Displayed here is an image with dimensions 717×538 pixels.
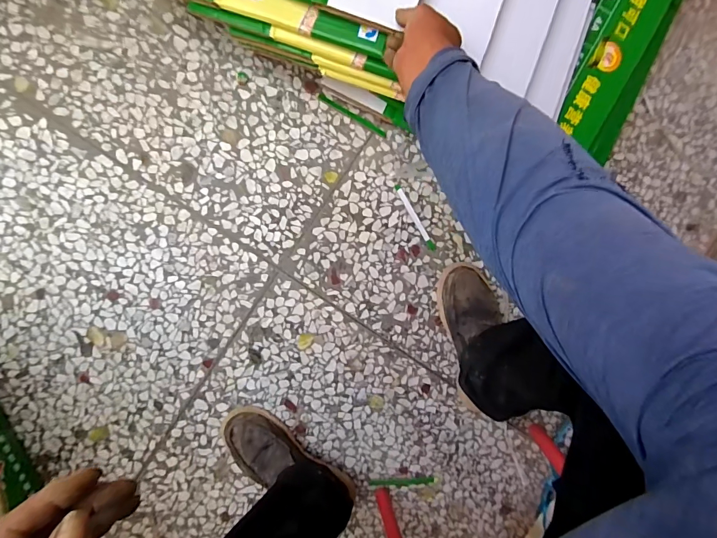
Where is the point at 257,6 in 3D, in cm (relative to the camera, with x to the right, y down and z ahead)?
(-14.0, -36.2, 53.2)

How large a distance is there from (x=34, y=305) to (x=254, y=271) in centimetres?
36.4

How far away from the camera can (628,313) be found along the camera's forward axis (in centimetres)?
18.9

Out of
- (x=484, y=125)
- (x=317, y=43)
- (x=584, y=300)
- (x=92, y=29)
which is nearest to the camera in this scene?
(x=584, y=300)

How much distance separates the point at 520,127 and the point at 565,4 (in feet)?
1.391

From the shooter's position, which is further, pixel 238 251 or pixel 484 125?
pixel 238 251

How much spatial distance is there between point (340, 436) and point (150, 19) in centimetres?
77.5

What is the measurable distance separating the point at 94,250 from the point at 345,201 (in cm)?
43.0

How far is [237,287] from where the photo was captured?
26.41 inches

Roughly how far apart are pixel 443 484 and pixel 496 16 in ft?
2.558

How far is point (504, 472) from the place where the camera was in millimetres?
730

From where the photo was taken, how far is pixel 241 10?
0.535 m

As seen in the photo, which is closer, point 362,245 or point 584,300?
point 584,300

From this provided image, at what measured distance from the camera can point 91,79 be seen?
623mm

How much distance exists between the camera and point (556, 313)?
0.230 m

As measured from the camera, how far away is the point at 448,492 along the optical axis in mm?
724

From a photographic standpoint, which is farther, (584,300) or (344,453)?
(344,453)

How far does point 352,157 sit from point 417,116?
10.75 inches

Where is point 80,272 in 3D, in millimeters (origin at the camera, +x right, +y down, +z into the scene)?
(-465, 5, 645)

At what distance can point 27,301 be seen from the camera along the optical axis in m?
0.639

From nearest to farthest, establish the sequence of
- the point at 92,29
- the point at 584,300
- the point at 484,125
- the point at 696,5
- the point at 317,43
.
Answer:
the point at 584,300 → the point at 484,125 → the point at 317,43 → the point at 92,29 → the point at 696,5

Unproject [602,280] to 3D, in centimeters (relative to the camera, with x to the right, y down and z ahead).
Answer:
(12.9, 0.6, 20.4)

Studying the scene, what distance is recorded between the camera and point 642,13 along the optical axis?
2.072 feet
